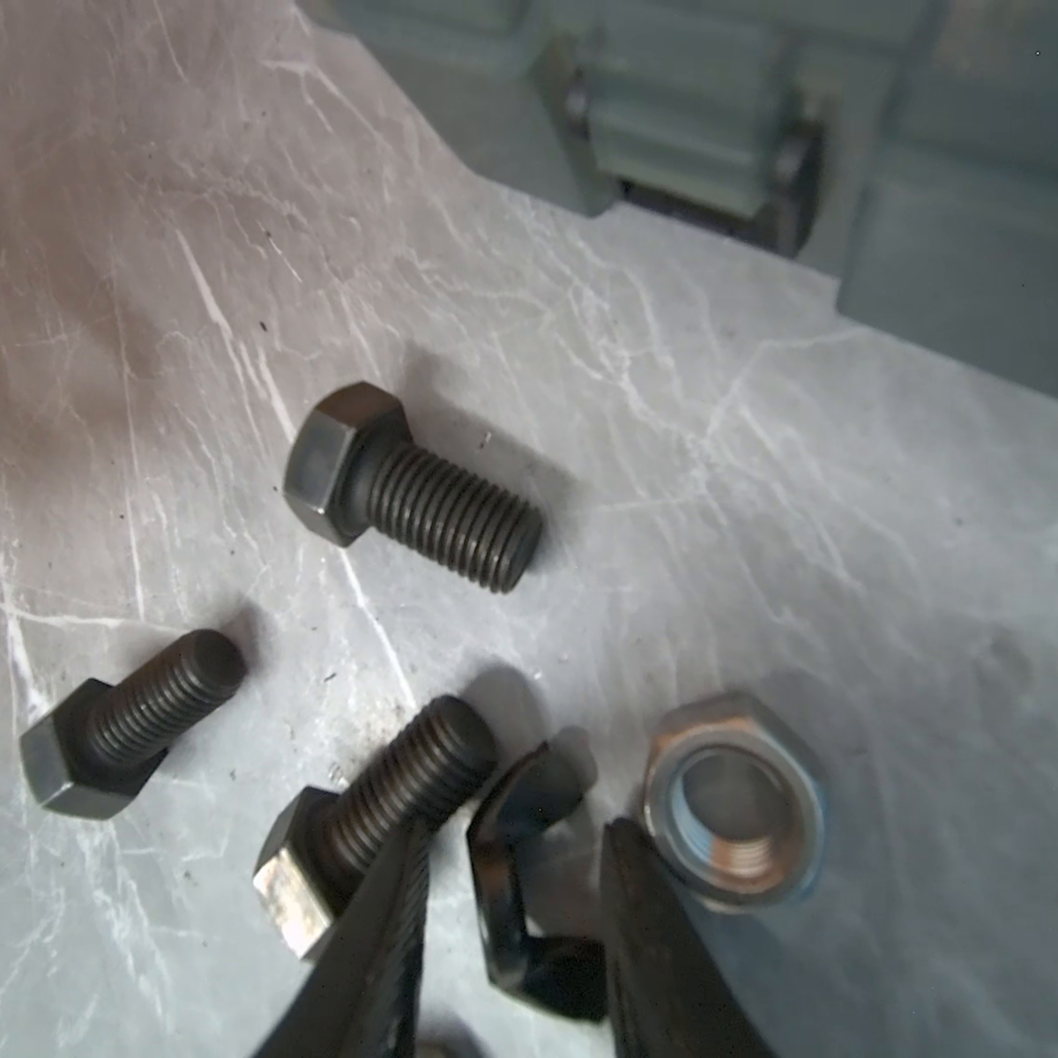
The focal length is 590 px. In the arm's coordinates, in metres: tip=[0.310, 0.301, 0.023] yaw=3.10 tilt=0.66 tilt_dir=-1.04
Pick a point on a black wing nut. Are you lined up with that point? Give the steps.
Black wing nut: at (503, 901)
Going straight down, the gripper lands at: (507, 851)
Offset right in the image ≈ 0.000 m
Offset up in the image ≈ -0.006 m
Image right, in the arm's axes = (cos(yaw), sin(yaw)) = (cos(3.10), sin(3.10)) = (-0.999, 0.042)
Image up, in the arm's axes = (-sin(yaw), cos(yaw)) = (-0.042, -0.999)
Move = offset right × image right + offset up × image up = 0.000 × (-0.999, 0.042) + (-0.006) × (-0.042, -0.999) = (0.000, 0.006) m
Target = tip + move = (0.310, 0.301) + (0.000, 0.006) = (0.310, 0.307) m
Length of the move = √(0.000² + 0.006²) = 0.006 m
Lined up (within 0.02 m)? 0.006 < 0.02, so yes
